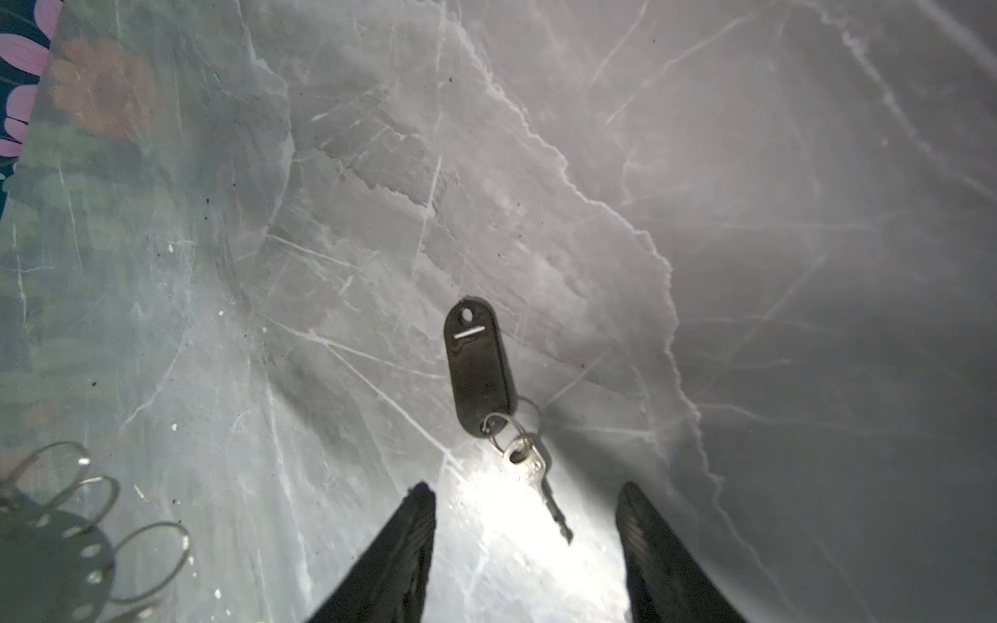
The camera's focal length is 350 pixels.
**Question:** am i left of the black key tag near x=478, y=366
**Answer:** Nope.

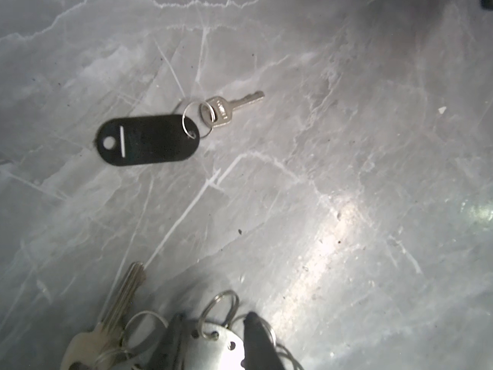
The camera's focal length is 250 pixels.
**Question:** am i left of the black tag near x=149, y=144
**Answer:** Nope.

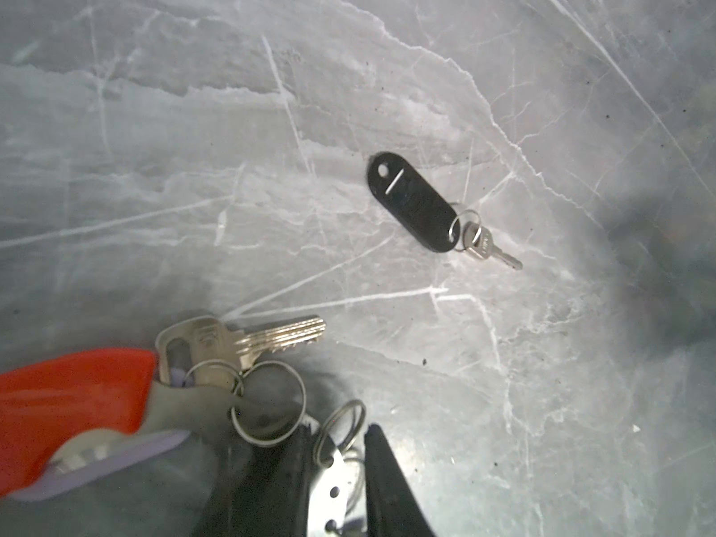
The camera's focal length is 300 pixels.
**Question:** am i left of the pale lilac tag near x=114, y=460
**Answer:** Nope.

